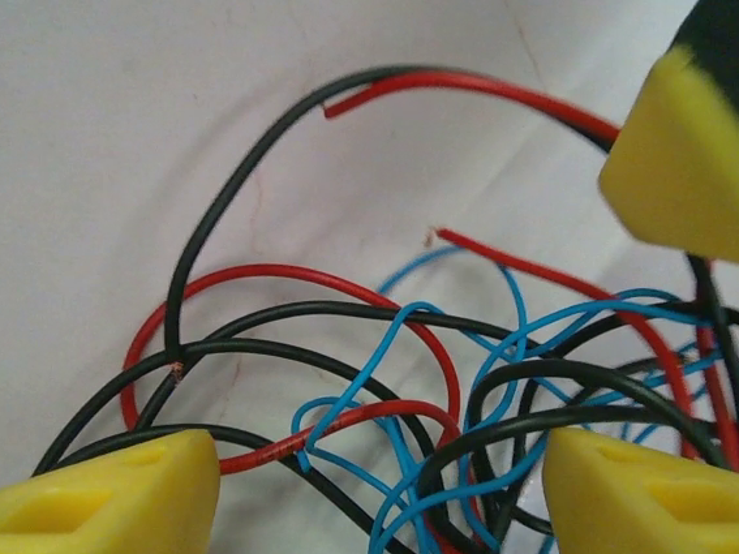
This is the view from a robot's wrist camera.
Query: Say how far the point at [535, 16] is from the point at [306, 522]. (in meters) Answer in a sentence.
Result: Measured point to point, the point at [535, 16] and the point at [306, 522] are 0.181 meters apart.
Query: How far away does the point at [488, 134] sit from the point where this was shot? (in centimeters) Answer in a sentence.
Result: From the lens, the point at [488, 134] is about 16.5 centimeters away.
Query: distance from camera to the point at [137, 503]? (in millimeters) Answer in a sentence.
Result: The camera is separated from the point at [137, 503] by 67 millimeters.
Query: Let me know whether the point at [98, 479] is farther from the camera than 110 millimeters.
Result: No.
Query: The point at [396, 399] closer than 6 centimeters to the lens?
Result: No.
